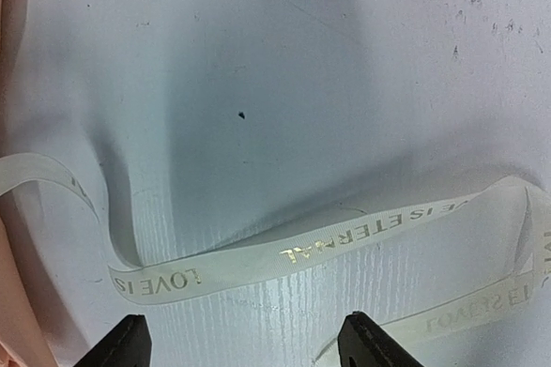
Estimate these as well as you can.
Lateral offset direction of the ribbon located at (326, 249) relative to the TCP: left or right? right
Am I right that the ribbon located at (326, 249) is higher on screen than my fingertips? yes
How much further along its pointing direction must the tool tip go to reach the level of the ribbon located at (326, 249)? 5.9 cm
